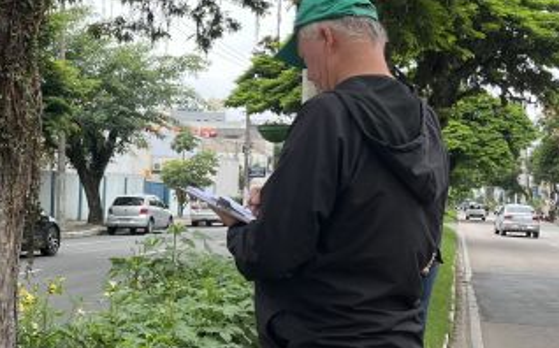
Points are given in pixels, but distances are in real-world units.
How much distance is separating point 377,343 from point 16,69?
1.69 m

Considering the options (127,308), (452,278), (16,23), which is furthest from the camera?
(452,278)

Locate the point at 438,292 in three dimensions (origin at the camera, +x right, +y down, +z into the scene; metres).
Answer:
(2.19, 1.64, 12.98)

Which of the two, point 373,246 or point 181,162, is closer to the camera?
point 373,246

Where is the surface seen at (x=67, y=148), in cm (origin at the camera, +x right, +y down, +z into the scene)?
(-796, -94, 3349)

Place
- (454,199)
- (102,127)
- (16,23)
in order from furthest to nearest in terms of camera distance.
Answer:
(454,199) → (102,127) → (16,23)

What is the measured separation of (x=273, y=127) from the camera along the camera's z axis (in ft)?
11.1

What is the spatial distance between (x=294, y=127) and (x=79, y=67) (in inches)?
1274

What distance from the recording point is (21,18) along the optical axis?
314 centimetres

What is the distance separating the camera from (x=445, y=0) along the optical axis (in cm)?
1029

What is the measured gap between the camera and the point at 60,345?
4606 millimetres

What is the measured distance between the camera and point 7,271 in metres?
3.18

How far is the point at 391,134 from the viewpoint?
216 cm

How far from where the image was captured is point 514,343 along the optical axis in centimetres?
1054

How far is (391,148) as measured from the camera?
7.00 ft

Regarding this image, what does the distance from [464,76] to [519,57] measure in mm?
1149

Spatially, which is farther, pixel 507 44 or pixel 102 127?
pixel 102 127

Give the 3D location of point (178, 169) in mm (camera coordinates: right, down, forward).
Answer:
(-5914, -254, 52701)

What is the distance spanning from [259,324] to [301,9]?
32.3 inches

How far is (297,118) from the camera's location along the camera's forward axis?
7.04 ft

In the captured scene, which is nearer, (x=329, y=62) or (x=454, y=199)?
(x=329, y=62)

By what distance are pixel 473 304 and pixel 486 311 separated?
76 centimetres

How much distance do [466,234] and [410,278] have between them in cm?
4066
